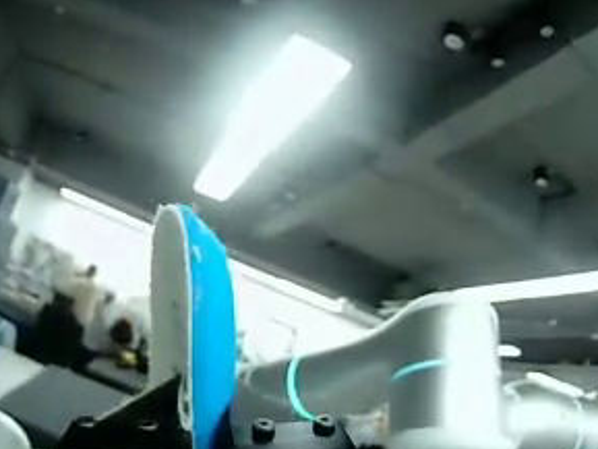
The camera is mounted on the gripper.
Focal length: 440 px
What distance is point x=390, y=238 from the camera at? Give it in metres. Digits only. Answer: 5.11
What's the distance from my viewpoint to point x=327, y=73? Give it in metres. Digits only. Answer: 1.88
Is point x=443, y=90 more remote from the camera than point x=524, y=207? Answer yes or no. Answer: No
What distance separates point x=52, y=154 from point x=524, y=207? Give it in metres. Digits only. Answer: 5.41
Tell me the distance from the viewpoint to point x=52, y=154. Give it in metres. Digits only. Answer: 4.88
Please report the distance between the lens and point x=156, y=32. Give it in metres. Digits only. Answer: 2.88
